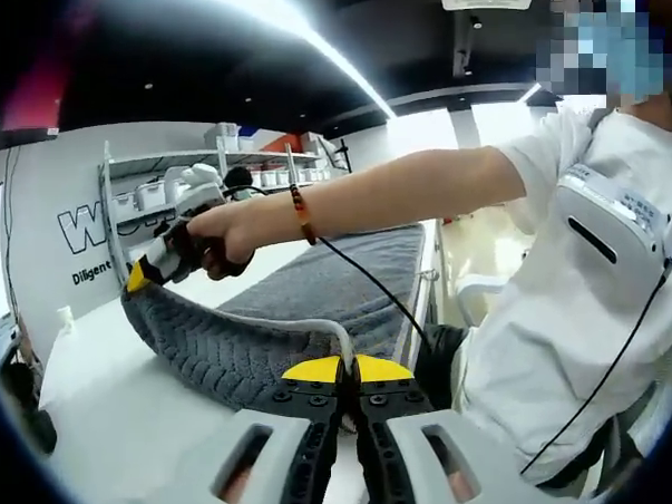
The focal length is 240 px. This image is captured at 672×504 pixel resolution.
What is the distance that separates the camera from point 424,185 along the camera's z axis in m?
0.218

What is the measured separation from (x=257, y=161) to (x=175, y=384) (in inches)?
151.71

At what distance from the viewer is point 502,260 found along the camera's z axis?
213.8 centimetres

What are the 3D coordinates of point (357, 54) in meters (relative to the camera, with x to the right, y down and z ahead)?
(0.269, -2.761, 2.420)

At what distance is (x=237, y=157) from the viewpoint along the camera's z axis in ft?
9.634

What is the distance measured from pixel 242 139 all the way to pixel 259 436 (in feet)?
11.775

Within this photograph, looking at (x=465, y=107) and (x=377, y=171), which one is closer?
(x=377, y=171)

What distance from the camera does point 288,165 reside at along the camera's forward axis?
398.9cm

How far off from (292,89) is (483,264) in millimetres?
3597

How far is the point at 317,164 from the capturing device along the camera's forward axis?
15.086 ft

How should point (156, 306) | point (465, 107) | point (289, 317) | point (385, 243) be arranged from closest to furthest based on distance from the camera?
point (156, 306) → point (289, 317) → point (385, 243) → point (465, 107)

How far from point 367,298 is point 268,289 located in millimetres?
205

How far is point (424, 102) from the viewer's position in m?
4.308

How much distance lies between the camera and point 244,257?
0.250m

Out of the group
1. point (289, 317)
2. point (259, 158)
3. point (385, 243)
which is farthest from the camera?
point (259, 158)

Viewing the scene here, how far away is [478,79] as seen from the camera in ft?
10.365

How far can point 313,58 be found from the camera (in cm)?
233.1

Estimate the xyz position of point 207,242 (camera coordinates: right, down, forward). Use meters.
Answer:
(-0.154, -0.011, 0.254)

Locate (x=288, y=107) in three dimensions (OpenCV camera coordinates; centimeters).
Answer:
(-86.0, -252.9, 352.7)

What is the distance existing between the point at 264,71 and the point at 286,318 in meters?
3.284

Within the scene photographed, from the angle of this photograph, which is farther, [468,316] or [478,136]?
[478,136]

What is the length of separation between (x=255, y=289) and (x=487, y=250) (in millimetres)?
2921
